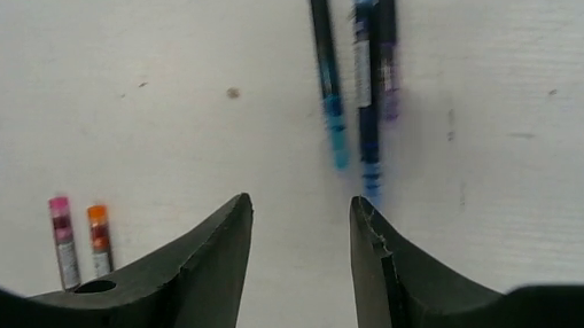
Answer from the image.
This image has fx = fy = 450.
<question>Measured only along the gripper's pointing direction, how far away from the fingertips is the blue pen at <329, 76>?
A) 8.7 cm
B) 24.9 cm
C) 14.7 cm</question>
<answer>A</answer>
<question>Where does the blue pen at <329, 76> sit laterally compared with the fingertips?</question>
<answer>Right by 1.1 cm.</answer>
